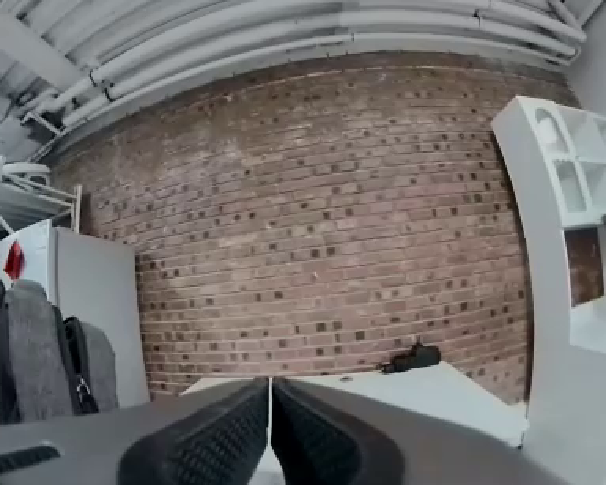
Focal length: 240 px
From the camera, how far is the table at 432,389?
A: 0.74 metres
B: 1.17 metres
C: 0.47 metres
D: 0.30 metres
A
What's the depth of point 479,389 in this frame?
A: 0.25 metres
B: 1.08 metres
C: 0.40 metres
D: 0.66 metres
D
Point 188,347 and point 438,225: distance?
A: 1.43 metres
B: 0.90 metres
C: 0.56 metres
D: 0.35 metres
A
How far is point 134,246 away from the table at 432,389?
A: 2.95 metres
B: 1.64 metres
C: 5.29 metres
D: 0.92 metres
B
What's the z-distance of point 307,208 from the camera?
A: 2.46 metres
B: 0.56 metres
C: 0.27 metres
D: 1.17 metres
D
In the actual world, point 151,66 is how far from point 307,208?
A: 1.29 metres
B: 2.00 metres
A
How far do you reckon point 159,227 is from point 479,389?
A: 2.47 metres
B: 1.66 metres
B
How far into the scene is point 151,66, counting from the camera?
A: 2.22 metres
B: 1.11 metres
B
